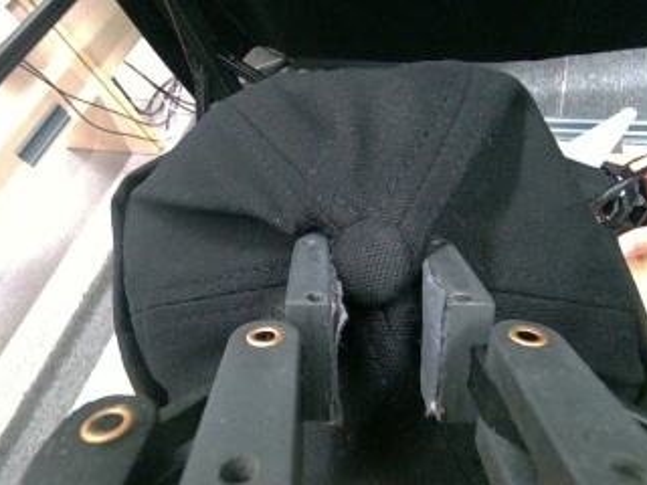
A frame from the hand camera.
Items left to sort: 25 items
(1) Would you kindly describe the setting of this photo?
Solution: It appears to be an indoor space with loose cables in the background.
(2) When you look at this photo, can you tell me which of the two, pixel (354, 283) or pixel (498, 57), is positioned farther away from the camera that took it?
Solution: It would be pixel (498, 57).
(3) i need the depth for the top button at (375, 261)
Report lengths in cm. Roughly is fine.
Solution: It's about 9cm away.
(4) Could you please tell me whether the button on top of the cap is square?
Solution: No, it is round.
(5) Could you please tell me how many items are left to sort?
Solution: 25 items
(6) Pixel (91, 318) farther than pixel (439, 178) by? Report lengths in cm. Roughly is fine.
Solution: Depth difference is 130cm.
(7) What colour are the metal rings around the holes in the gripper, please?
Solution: The rings are a brassy gold colour.
